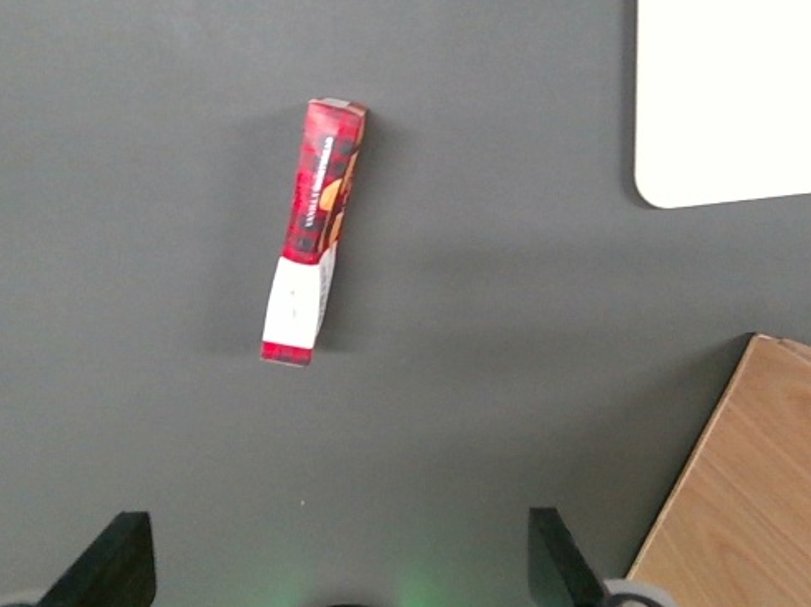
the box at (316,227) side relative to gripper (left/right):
left
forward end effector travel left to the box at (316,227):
0.348m
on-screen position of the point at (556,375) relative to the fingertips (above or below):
above
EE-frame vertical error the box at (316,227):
up 0.058m
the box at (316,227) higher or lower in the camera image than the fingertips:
higher
